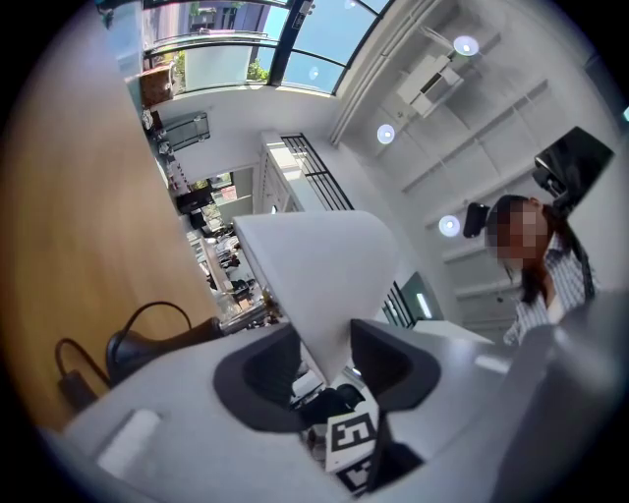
Between the point at [372, 369] and the point at [370, 132], the one that lies farther from the camera is the point at [370, 132].
The depth of the point at [324, 243] is 4.4 inches.
From the look of it, the point at [185, 268] is 14.5 inches from the camera.
Looking through the camera, the point at [420, 192] is about 135.5 inches away.
In this photo, of the point at [290, 221] and the point at [350, 142], the more distant one is the point at [350, 142].
In the real scene, the point at [290, 221] and the point at [372, 369] are separated by 4.5 inches, point to point.
The straight-line distance between the point at [420, 192] and the point at [324, 243] is 180.2 inches.
